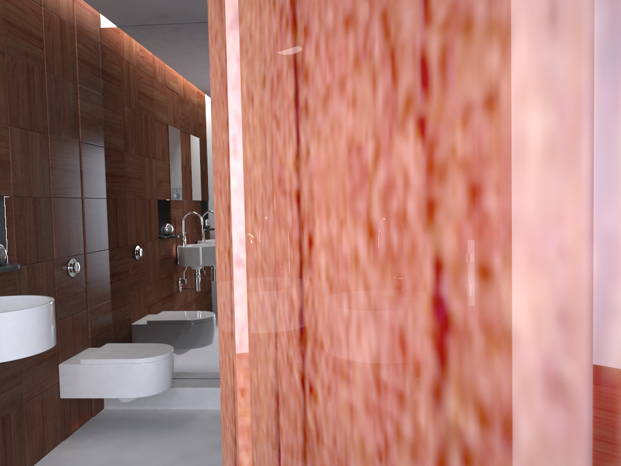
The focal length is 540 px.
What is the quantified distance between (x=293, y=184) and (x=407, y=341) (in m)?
0.16

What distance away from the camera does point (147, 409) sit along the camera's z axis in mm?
3230

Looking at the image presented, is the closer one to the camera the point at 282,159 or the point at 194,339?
the point at 282,159

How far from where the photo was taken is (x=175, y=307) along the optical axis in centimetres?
336

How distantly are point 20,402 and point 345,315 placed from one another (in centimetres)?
265

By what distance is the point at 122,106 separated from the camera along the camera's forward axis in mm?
3313

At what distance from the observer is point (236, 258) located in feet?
1.67

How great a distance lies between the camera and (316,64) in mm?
308

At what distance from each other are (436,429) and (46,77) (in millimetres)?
2985

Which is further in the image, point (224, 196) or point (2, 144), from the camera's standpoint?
point (2, 144)

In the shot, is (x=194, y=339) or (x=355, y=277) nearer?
(x=355, y=277)

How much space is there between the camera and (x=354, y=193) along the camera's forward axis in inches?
10.6

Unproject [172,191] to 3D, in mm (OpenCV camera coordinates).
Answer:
(-851, -256, 3319)

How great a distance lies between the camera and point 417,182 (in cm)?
21

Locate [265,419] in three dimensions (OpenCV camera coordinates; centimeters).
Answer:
(-4, 15, 44)

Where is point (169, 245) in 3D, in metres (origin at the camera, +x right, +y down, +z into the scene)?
(-0.88, 0.08, 3.34)

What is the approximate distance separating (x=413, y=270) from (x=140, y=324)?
3396 mm

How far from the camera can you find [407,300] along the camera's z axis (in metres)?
0.23

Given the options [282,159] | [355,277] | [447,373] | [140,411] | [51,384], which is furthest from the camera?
[140,411]

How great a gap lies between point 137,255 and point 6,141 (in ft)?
3.74

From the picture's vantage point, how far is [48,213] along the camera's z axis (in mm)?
2711

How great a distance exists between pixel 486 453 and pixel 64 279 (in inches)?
118

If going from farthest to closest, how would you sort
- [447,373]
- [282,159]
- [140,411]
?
[140,411] > [282,159] > [447,373]
